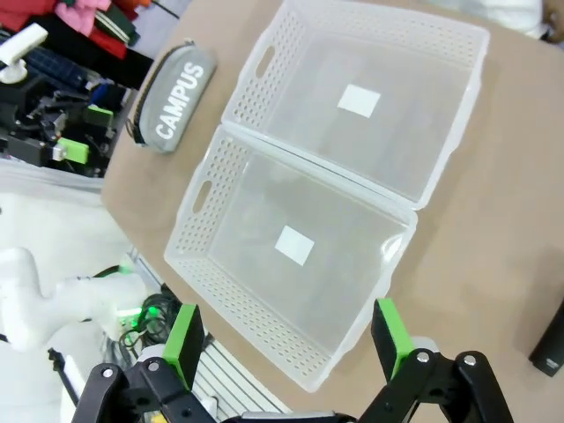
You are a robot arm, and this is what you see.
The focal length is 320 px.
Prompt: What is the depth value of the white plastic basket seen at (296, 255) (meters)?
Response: about 0.414m

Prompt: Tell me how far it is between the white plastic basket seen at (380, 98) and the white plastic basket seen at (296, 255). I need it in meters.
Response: about 0.231m

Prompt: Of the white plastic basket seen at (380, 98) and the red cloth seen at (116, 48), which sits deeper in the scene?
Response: the red cloth

